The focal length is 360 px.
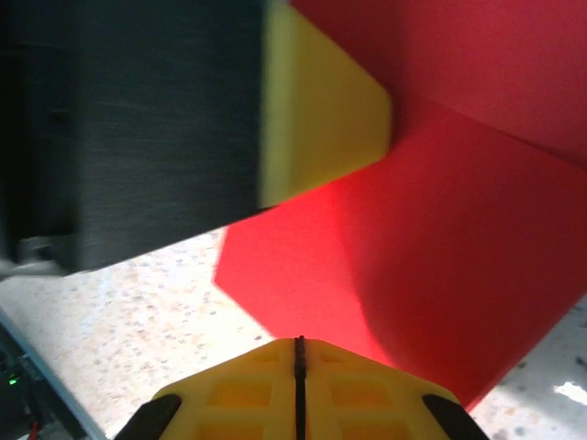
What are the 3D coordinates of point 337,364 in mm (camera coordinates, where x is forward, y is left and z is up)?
(74, -9, -29)

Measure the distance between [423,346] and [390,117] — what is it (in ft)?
0.205

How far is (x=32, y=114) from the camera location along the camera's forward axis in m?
0.062

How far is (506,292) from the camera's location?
3.28 inches

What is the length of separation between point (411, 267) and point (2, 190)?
0.092 metres

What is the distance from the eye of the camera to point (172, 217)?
62mm

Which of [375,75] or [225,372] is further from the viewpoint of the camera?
[375,75]

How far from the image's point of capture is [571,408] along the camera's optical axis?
0.081m

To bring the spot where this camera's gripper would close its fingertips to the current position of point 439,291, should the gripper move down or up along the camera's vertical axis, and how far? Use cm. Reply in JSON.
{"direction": "up", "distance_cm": 1.7}

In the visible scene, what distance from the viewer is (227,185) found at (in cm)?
6.3

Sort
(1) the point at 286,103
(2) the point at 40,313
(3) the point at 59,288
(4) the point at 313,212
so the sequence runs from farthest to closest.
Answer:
1. (2) the point at 40,313
2. (3) the point at 59,288
3. (4) the point at 313,212
4. (1) the point at 286,103

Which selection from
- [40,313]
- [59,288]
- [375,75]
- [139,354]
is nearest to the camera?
[375,75]

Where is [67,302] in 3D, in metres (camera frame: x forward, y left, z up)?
(0.260, 0.166, -0.057)

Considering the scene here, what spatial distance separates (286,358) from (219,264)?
0.247 ft

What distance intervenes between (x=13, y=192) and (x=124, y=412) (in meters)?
0.231

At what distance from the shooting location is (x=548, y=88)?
71 millimetres

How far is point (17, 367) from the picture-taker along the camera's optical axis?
0.359 m

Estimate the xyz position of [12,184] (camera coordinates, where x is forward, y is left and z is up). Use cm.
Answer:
(6.6, 5.2, 0.7)

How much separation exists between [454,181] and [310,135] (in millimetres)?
41

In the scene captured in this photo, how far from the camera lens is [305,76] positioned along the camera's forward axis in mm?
63

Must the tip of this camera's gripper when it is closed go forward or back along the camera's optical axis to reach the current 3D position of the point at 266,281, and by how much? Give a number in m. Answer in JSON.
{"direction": "forward", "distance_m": 0.038}

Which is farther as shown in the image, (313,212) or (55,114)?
(313,212)

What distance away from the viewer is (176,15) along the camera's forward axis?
56mm

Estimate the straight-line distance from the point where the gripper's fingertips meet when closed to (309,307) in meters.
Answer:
0.030

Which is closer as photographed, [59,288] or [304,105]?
[304,105]

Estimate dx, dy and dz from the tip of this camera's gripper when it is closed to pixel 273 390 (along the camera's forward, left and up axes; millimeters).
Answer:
(-28, 5, 4)

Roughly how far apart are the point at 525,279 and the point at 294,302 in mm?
70
